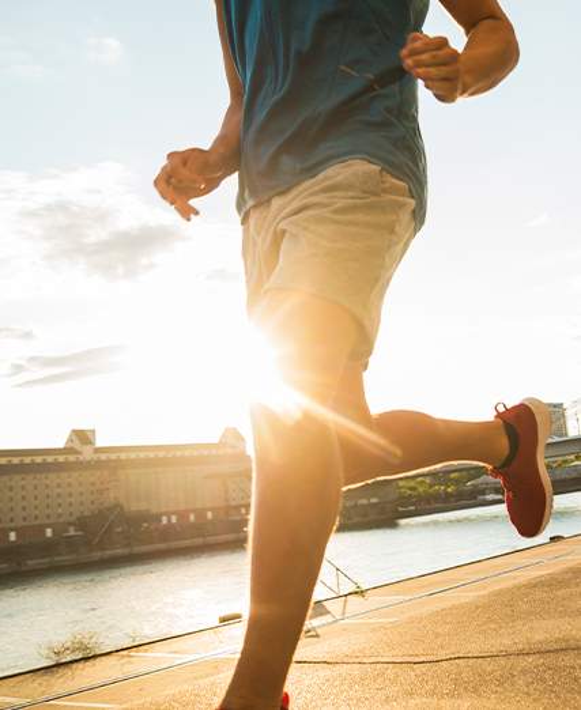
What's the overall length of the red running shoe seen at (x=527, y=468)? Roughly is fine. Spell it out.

twenty-seven centimetres

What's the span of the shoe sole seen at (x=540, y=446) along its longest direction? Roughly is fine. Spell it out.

twenty-six centimetres

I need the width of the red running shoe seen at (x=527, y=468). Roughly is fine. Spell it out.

eleven centimetres

